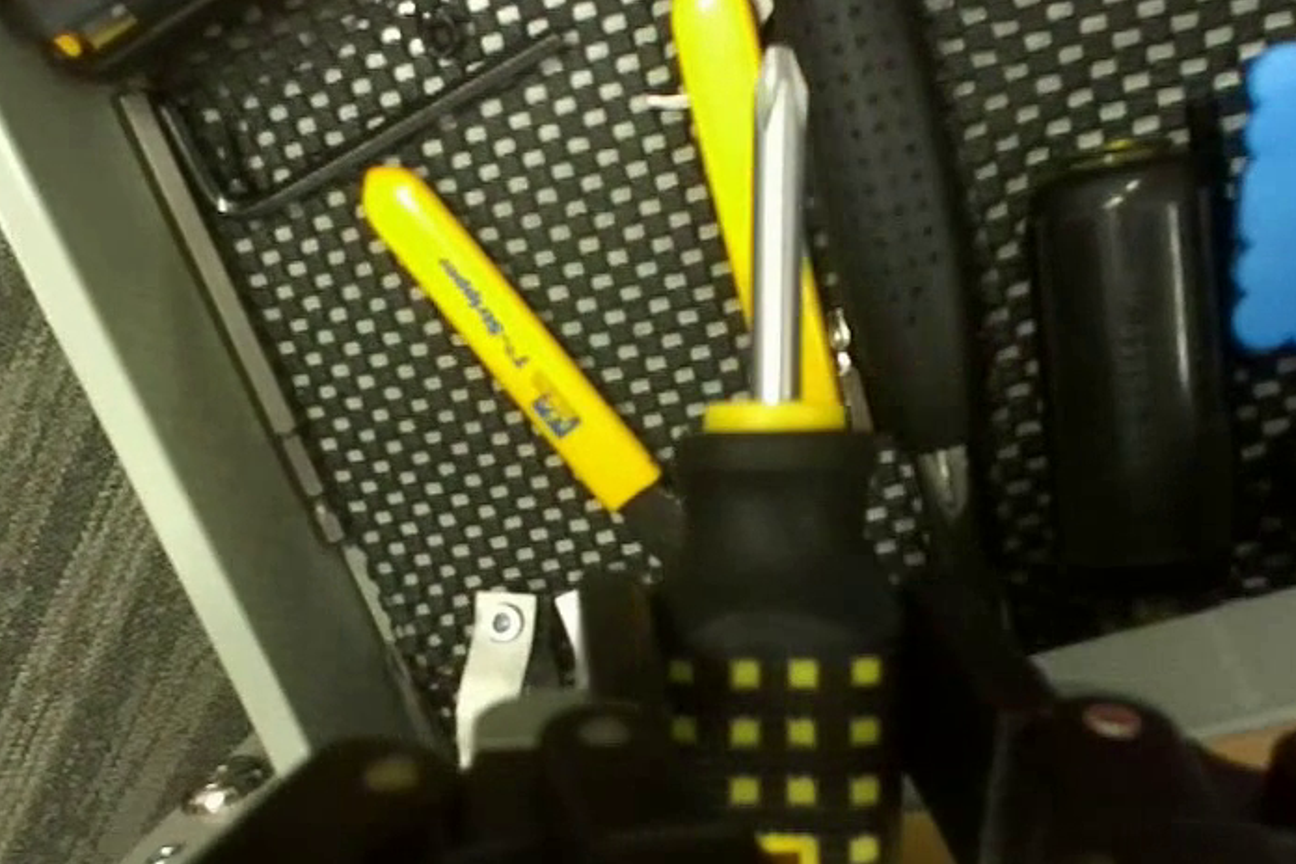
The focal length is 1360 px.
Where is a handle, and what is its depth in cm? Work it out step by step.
Position in the image: (414, 222)
Opposite edges: (369, 170), (635, 493)
Size in the image = sqrt((635 - 369)^2 + (493 - 170)^2) = 418 px
True size ≈ 8.2 cm
Distance from the camera = focal length * true size / size in the image = 1360 * 8.2 / 418 = 26.7 cm
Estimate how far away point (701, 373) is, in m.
0.273
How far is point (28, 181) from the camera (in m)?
0.240
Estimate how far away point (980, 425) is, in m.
0.255
